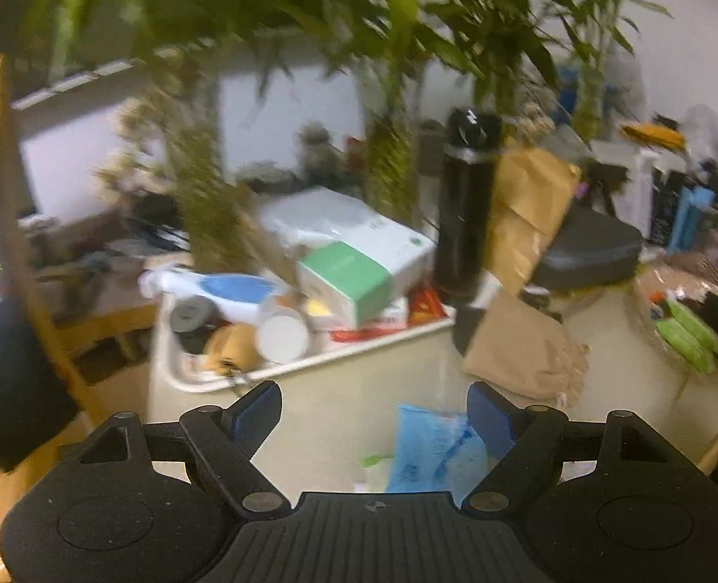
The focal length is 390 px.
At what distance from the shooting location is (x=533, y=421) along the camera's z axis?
91 millimetres

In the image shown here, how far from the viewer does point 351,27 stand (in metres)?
0.412

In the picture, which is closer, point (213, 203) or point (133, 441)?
point (133, 441)

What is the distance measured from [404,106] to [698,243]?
565 mm

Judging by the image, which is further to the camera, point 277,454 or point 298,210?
point 298,210

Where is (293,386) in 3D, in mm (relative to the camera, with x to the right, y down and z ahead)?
(-68, 98, 381)

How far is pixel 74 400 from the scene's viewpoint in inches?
17.07

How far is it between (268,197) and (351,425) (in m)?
0.373

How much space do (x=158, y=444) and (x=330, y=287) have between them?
307mm

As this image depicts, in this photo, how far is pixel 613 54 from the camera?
92.5cm

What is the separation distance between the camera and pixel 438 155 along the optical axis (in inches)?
31.43

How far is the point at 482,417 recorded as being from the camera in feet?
0.386

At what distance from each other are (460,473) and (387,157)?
393mm

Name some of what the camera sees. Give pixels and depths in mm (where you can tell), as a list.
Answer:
- blue packet (433, 449): 278 mm
- tan pouch (525, 349): 349 mm
- wooden chair (12, 246)

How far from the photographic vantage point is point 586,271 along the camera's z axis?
17.33 inches

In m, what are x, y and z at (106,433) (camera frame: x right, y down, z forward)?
(-0.064, 0.035, 0.076)

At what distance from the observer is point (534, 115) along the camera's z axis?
406 mm

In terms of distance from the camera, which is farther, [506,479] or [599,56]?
[599,56]
